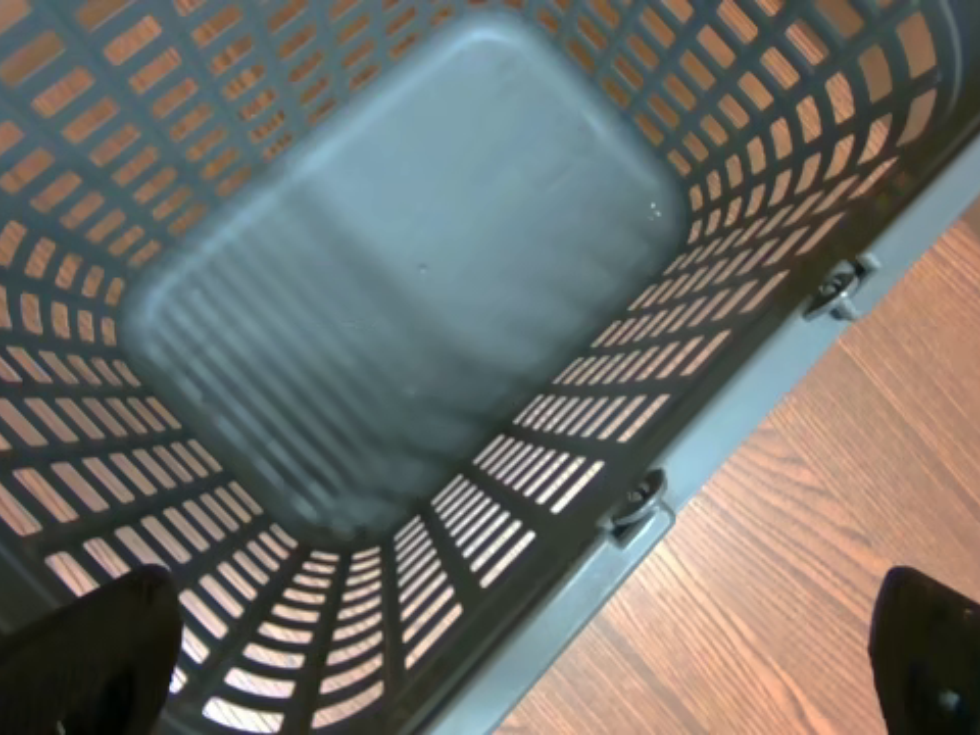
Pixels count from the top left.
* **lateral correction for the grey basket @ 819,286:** Right
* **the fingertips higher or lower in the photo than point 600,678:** Higher
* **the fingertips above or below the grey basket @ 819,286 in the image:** Below
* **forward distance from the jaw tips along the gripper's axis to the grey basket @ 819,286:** 147 mm
